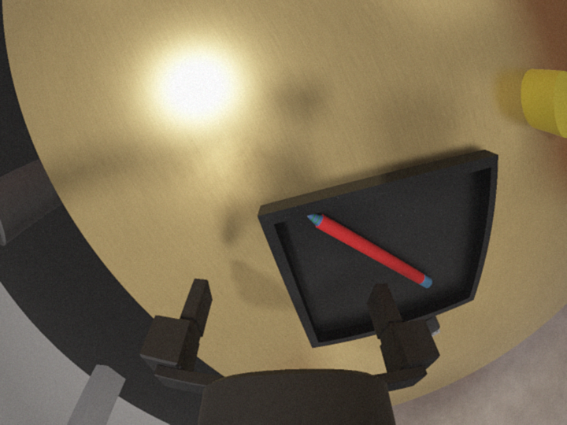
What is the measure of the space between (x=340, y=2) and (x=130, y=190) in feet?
0.56

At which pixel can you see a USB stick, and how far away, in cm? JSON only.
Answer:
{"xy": [433, 325], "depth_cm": 17.6}

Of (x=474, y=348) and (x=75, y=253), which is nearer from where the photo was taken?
(x=474, y=348)

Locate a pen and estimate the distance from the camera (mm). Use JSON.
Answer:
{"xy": [368, 249], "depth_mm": 137}

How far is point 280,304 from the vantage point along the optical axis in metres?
0.17

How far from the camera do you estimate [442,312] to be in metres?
0.16

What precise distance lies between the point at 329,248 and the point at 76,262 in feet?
5.35

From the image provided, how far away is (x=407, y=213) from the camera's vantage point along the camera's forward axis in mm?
134

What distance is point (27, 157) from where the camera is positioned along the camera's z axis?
0.76 m

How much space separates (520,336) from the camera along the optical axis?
9.12 inches

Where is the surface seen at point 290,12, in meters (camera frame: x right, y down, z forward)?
(0.003, -0.101, 0.091)

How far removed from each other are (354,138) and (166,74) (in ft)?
0.36

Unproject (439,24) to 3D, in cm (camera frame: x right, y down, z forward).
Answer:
(8.9, -10.8, 8.4)

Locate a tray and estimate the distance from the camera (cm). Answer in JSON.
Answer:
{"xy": [398, 226], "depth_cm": 13.8}

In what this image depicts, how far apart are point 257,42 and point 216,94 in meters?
0.04

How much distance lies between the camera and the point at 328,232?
133 mm

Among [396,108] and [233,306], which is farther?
[233,306]

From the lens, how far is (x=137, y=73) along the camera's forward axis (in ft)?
0.34

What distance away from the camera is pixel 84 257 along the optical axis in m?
1.03

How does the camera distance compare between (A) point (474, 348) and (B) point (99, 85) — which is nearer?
(B) point (99, 85)
